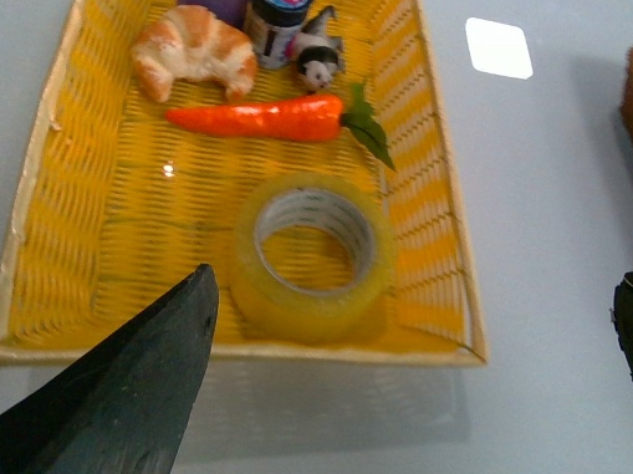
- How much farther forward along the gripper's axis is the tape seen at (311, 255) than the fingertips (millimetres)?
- 230mm
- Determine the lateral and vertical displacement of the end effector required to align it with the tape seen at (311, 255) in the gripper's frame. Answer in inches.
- left: 2.0in, down: 6.9in
